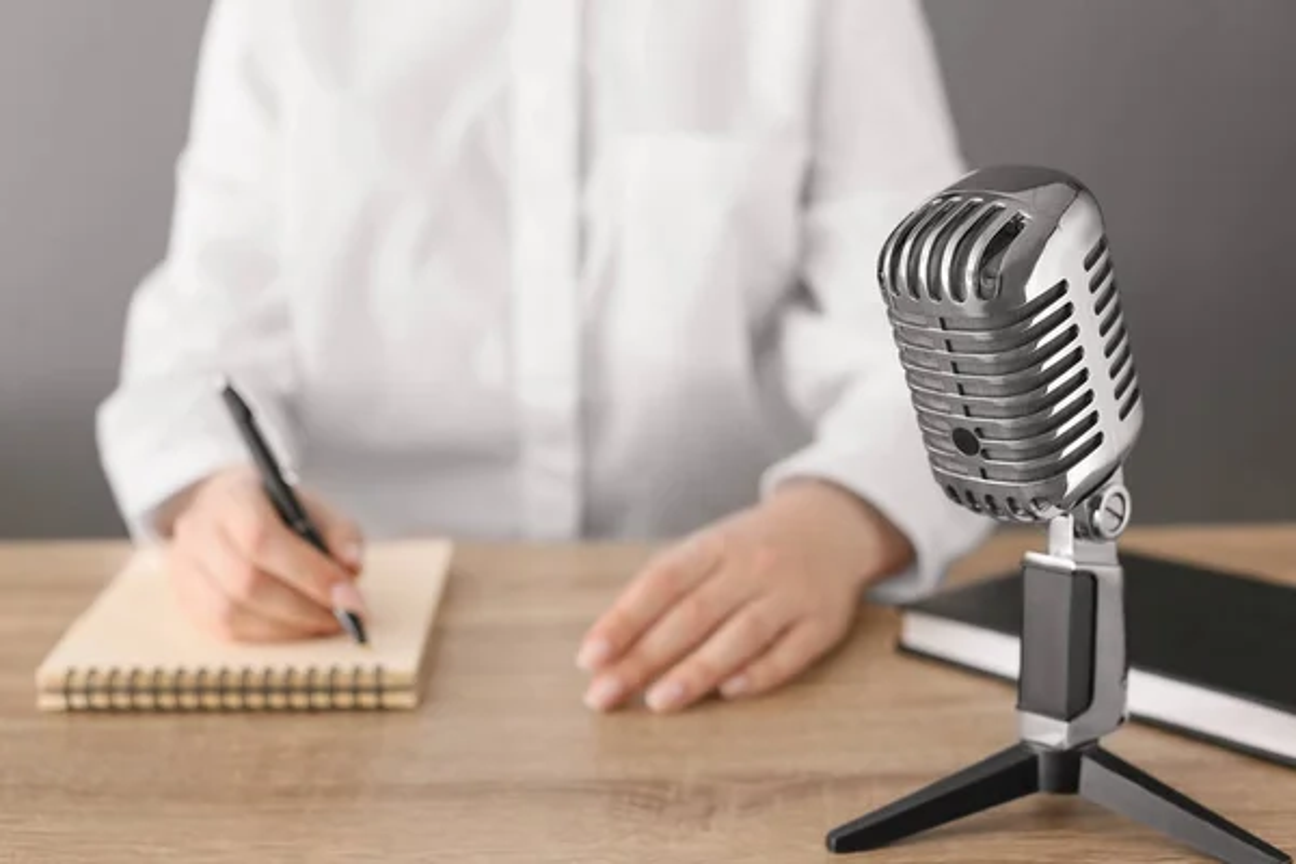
Q1. State how much farther from the camera the black pen at column 284, row 493 is than the silver microphone body at column 1014, row 340.
(A) 0.142 m (B) 0.288 m (C) 0.070 m
A1. B

Q2. Tell me if the black tripod foot at column 945, row 802 is farther away than the shirt cuff at column 893, row 497.
(A) No (B) Yes
A2. A

Q3. Please report how much more distance separates the camera from the spiral notebook at column 245, row 675 than from the spot at pixel column 973, row 372.
(A) 0.413 m (B) 0.093 m (C) 0.196 m (D) 0.044 m
A3. C

